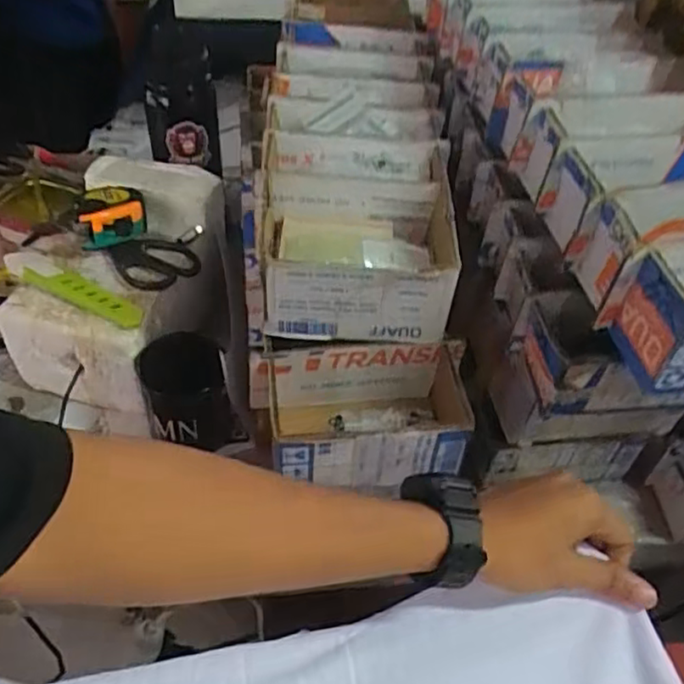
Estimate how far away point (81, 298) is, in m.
0.61
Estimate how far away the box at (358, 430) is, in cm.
55.4
